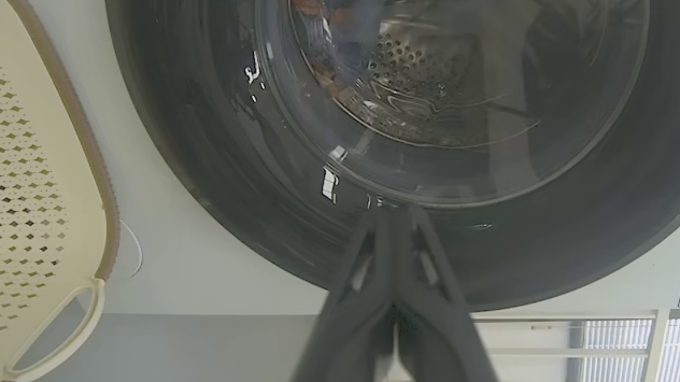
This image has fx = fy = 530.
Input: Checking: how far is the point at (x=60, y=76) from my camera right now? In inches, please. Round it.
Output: 18
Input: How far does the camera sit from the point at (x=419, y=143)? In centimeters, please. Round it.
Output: 45
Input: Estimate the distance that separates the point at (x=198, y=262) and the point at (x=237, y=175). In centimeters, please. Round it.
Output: 17
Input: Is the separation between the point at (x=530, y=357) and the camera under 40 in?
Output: No
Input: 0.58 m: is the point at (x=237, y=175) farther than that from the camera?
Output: No
